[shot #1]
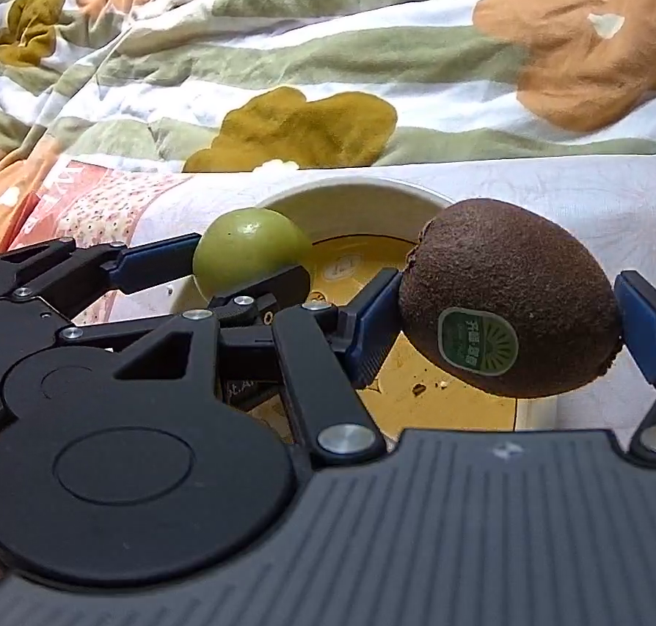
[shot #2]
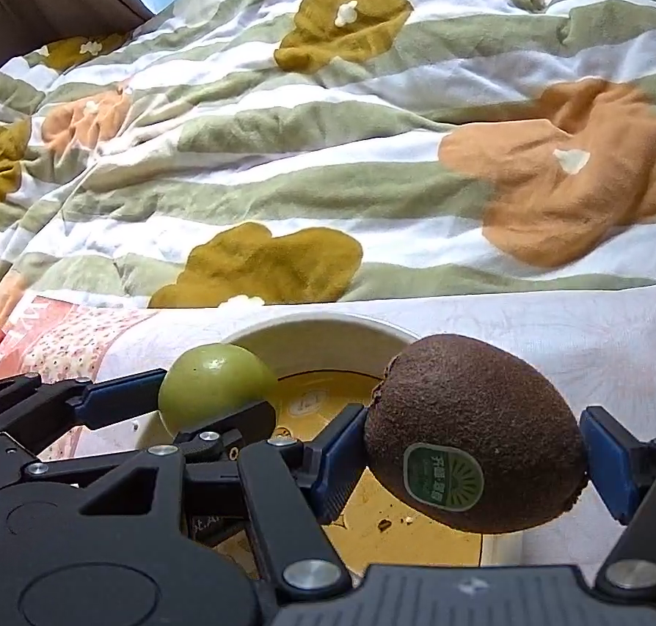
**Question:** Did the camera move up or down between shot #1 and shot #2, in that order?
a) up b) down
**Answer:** a

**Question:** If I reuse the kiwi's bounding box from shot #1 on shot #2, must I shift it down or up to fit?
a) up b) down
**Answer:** b

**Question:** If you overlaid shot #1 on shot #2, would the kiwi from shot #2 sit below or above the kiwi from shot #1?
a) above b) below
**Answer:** b

